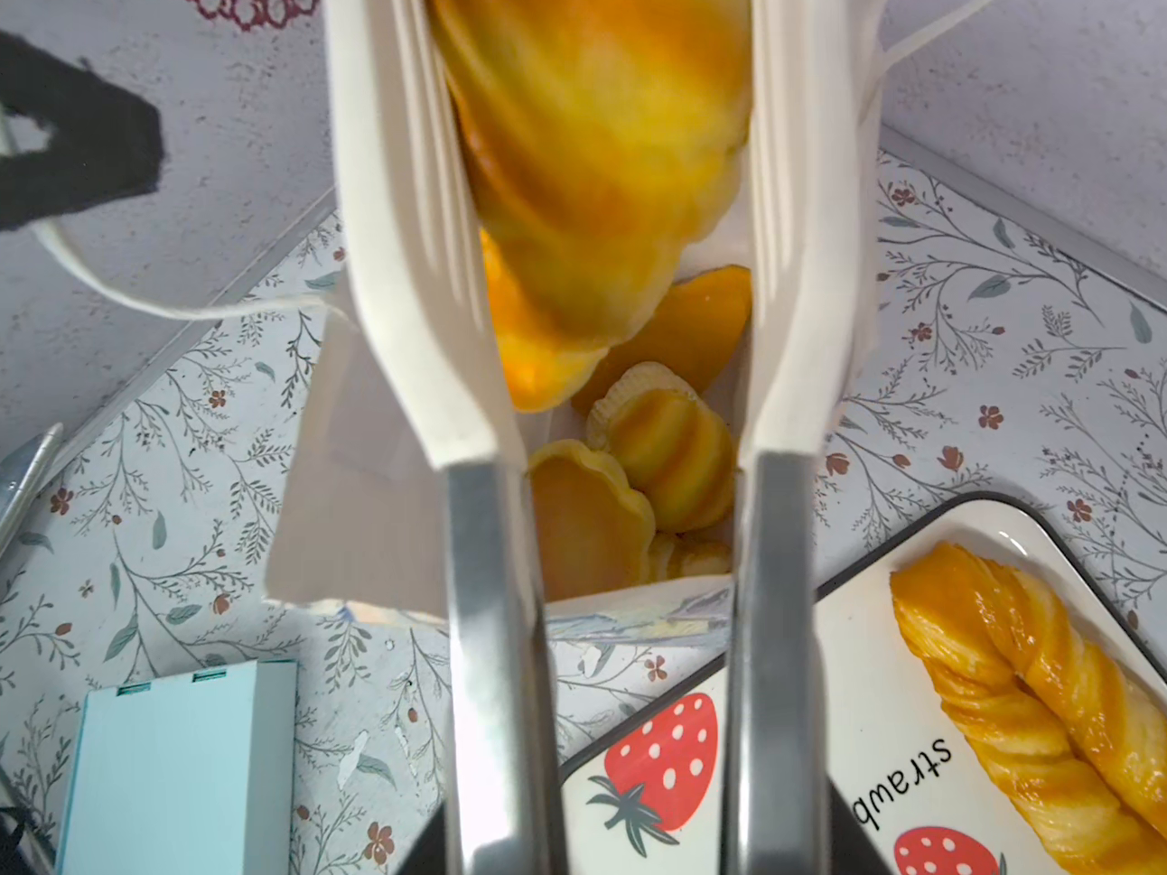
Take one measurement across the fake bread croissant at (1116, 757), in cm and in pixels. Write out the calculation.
Physical span ≈ 8.8 cm
Endpoints: (1033, 829), (1164, 717)
Span in pixels = √((1164 − 1033)² + (829 − 717)²) = 172 px
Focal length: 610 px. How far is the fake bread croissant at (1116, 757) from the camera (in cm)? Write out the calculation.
Depth = focal length × physical span ÷ span in pixels = 610 × 8.8 ÷ 172 = 31.2 cm
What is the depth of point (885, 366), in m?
0.43
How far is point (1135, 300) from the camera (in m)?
0.43
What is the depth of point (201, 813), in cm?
32.4
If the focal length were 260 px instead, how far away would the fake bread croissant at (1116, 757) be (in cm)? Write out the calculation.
Depth = focal length × physical span ÷ span in pixels = 260 × 8.8 ÷ 172 = 13.3 cm
